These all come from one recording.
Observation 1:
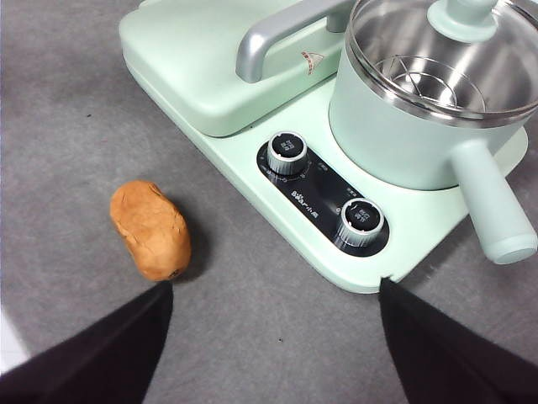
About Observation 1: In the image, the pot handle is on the right.
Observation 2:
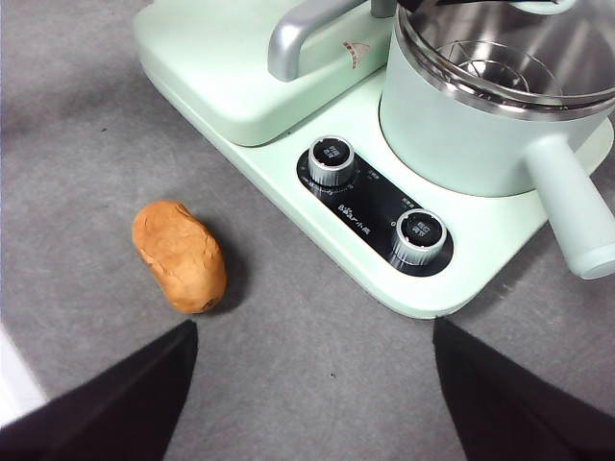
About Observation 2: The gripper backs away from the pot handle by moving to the left.
